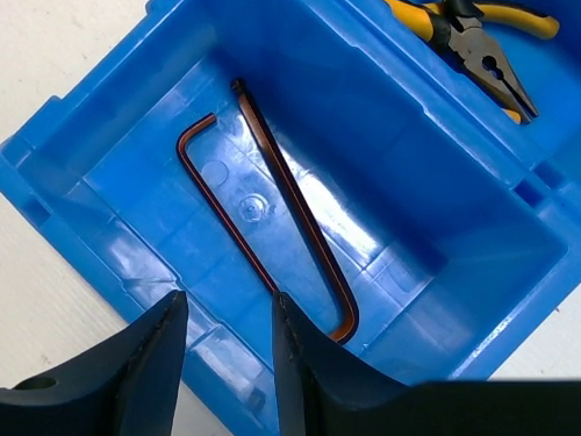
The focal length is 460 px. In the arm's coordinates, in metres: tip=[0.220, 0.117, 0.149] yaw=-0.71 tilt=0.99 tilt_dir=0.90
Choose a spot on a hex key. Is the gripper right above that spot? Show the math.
Hex key: pixel (289, 190)
Spot straight below the gripper: (248, 300)
Offset right in the image ≈ 0.025 m
Offset up in the image ≈ 0.068 m
Image right, in the arm's axes = (cos(yaw), sin(yaw)) = (cos(-0.71), sin(-0.71)) = (0.758, -0.652)
Image up, in the arm's axes = (-sin(yaw), cos(yaw)) = (0.652, 0.758)
Move = offset right * image right + offset up * image up = 0.025 * (0.758, -0.652) + 0.068 * (0.652, 0.758) = (0.063, 0.035) m
New position = tip + move = (0.220, 0.117) + (0.063, 0.035) = (0.283, 0.152) m
Distance to move = sqrt(0.063^2 + 0.035^2) = 0.072 m
Lined up (within 0.02 m)? 0.072 >= 0.02, so no
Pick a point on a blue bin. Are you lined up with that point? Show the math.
Blue bin: pixel (463, 216)
Spot straight below the gripper: (248, 300)
Offset right in the image ≈ 0.106 m
Offset up in the image ≈ 0.041 m
Image right, in the arm's axes = (cos(yaw), sin(yaw)) = (cos(-0.71), sin(-0.71)) = (0.758, -0.652)
Image up, in the arm's axes = (-sin(yaw), cos(yaw)) = (0.652, 0.758)
Move = offset right * image right + offset up * image up = 0.106 * (0.758, -0.652) + 0.041 * (0.652, 0.758) = (0.107, -0.038) m
New position = tip + move = (0.220, 0.117) + (0.107, -0.038) = (0.327, 0.079) m
Distance to move = sqrt(0.107^2 + (-0.038)^2) = 0.114 m
Lined up (within 0.02 m)? 0.114 >= 0.02, so no
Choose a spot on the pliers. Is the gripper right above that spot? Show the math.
Pliers: pixel (450, 24)
Spot straight below the gripper: (248, 300)
Offset right in the image ≈ 0.119 m
Offset up in the image ≈ 0.161 m
Image right, in the arm's axes = (cos(yaw), sin(yaw)) = (cos(-0.71), sin(-0.71)) = (0.758, -0.652)
Image up, in the arm's axes = (-sin(yaw), cos(yaw)) = (0.652, 0.758)
Move = offset right * image right + offset up * image up = 0.119 * (0.758, -0.652) + 0.161 * (0.652, 0.758) = (0.195, 0.044) m
New position = tip + move = (0.220, 0.117) + (0.195, 0.044) = (0.415, 0.161) m
Distance to move = sqrt(0.195^2 + 0.044^2) = 0.200 m
Lined up (within 0.02 m)? 0.200 >= 0.02, so no
